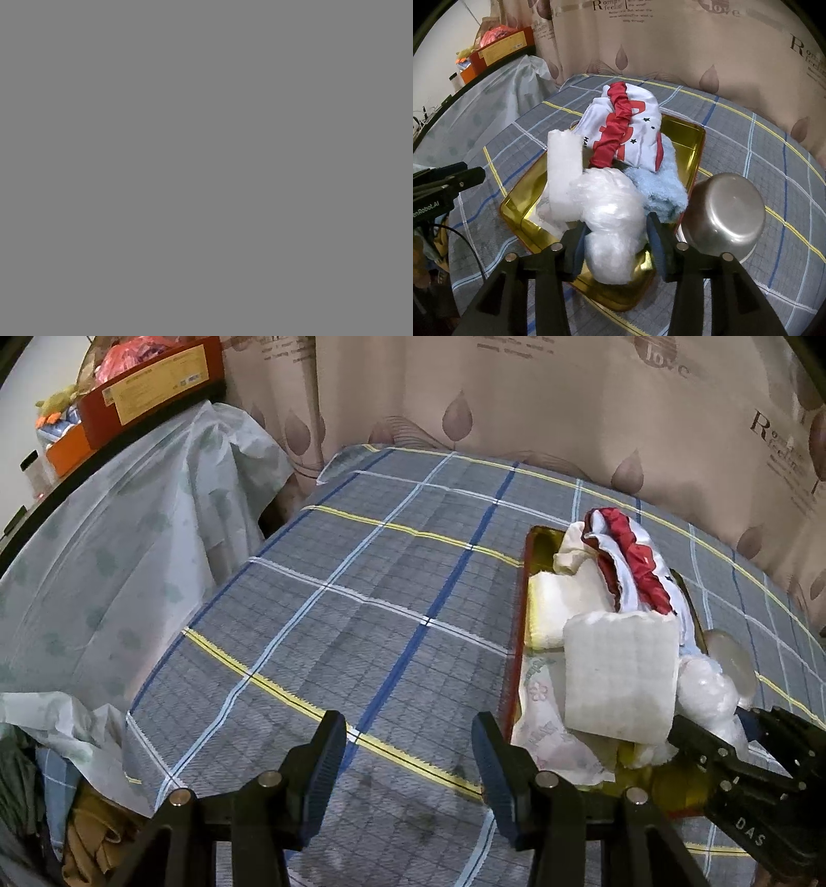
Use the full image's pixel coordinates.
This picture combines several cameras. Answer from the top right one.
Quick sanity check: the upturned steel bowl at (725,212) more than 0.2 m out from the camera? Yes or no? no
Quick sanity check: the gold tray at (694,140) more than 0.1 m out from the camera? Yes or no? yes
Quick sanity check: the fluffy blue towel at (660,186) more than 0.2 m out from the camera? Yes or no? no
Quick sanity check: the white foam block at (563,168) more than 0.2 m out from the camera? Yes or no? no
Quick sanity check: pixel (532,211) more than 0.079 m out from the camera? Yes or no? yes
Quick sanity check: pixel (523,61) more than 1 m out from the camera? Yes or no? no
Give me the depth of pixel (497,224). [meters] Roughly 0.18 m from the viewpoint.
